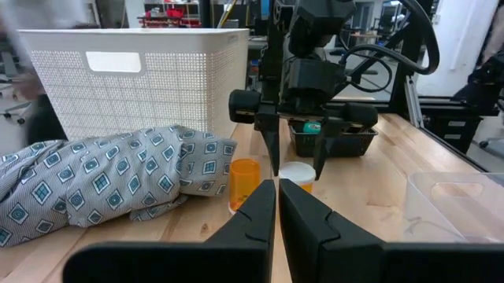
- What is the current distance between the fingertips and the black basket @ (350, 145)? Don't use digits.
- Forty-two centimetres
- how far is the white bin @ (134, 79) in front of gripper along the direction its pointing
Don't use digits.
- Twenty-eight centimetres
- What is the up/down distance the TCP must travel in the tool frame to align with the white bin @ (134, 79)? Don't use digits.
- Two centimetres up
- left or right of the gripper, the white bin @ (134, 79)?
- Left
